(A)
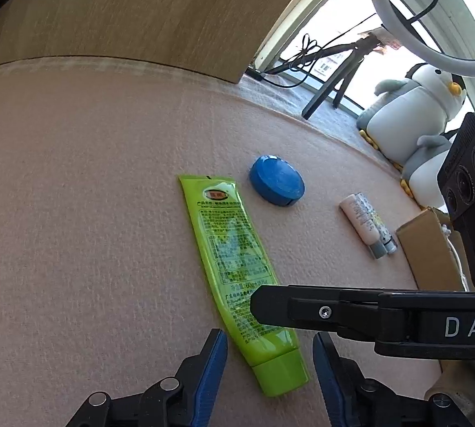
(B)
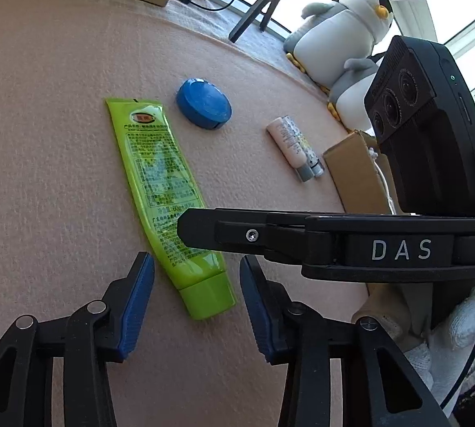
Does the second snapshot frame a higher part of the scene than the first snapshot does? No.
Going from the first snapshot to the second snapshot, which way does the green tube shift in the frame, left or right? Left.
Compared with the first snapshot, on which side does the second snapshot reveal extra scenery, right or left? Right.
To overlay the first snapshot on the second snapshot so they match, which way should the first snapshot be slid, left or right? Left.
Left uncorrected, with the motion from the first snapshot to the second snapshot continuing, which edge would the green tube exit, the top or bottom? Top.
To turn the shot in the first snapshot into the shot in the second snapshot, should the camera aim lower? Yes.
